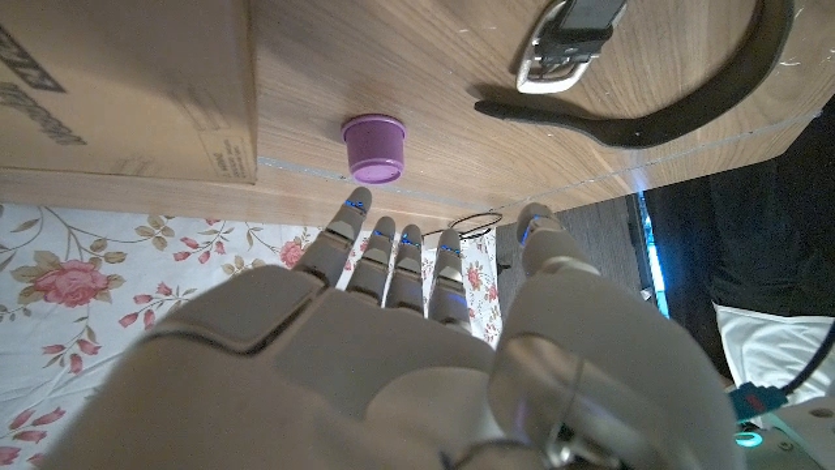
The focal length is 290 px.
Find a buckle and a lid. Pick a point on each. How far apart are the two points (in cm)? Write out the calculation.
Buckle: pixel (566, 38), depth ≈ 19.2 cm
Lid: pixel (375, 148), depth ≈ 26.1 cm
Gap across the image ≈ 14.5 cm
Depth gap = 26.1 - 19.2 = 6.9 cm
Distance = √(gap across the image² + depth gap²) = √(14.5² + 6.9²) = 16.1 cm
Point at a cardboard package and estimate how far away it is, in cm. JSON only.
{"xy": [124, 85], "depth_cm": 10.8}
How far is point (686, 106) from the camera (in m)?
0.29
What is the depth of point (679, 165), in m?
0.51
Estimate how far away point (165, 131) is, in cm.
13.6
